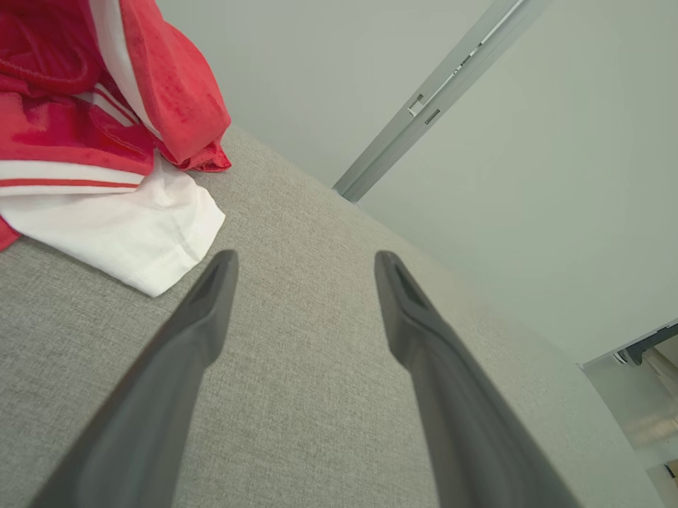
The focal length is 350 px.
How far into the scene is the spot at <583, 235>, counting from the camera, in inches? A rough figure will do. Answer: It's roughly 35 inches from the lens.
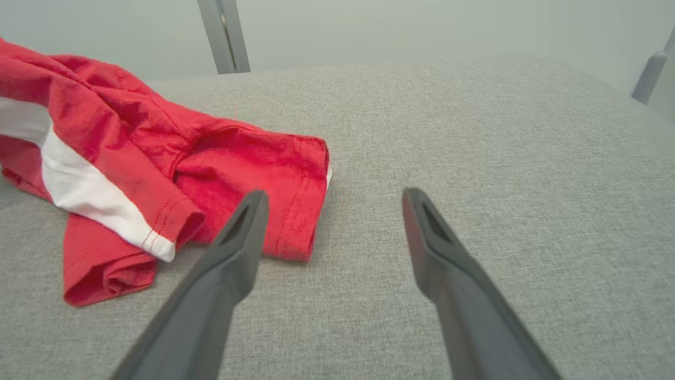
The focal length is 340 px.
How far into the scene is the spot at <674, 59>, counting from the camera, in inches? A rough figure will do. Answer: It's roughly 30 inches from the lens.
